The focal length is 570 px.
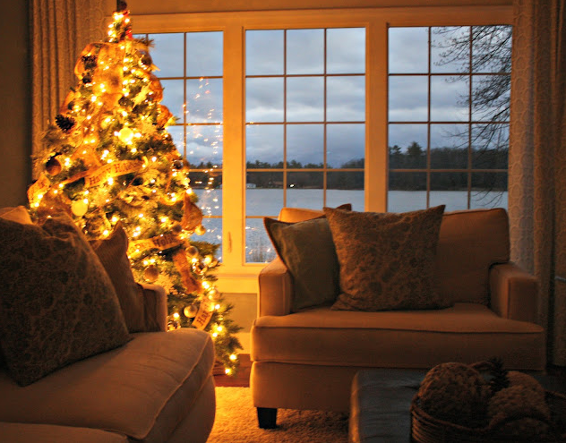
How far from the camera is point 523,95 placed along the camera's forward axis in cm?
387

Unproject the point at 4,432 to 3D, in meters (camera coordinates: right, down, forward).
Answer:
(-0.67, 0.51, 1.37)

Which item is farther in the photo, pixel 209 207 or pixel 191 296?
pixel 209 207

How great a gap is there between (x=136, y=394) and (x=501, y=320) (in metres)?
1.70

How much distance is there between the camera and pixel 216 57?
429 cm

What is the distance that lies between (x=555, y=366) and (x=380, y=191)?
1.67 metres

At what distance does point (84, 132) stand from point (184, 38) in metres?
1.46

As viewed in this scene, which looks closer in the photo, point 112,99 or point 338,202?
point 112,99

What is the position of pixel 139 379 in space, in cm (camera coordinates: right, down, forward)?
(-44, 49, 174)

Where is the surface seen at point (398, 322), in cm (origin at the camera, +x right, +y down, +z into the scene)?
(52, 46, 255)

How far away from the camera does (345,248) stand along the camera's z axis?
9.45 ft

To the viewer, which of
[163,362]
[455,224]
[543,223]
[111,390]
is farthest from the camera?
[543,223]

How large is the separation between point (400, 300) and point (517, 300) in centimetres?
53

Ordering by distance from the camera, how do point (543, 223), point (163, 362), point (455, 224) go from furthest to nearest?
point (543, 223), point (455, 224), point (163, 362)

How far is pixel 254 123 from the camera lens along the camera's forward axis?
4.28 metres

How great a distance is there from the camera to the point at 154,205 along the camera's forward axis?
10.8 feet

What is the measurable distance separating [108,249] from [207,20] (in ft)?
8.13

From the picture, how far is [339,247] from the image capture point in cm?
291

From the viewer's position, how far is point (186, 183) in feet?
11.1

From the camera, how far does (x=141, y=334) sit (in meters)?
2.29

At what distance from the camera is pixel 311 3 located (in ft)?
13.4

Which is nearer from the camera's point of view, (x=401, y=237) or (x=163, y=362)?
(x=163, y=362)

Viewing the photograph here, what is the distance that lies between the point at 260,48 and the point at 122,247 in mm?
2418
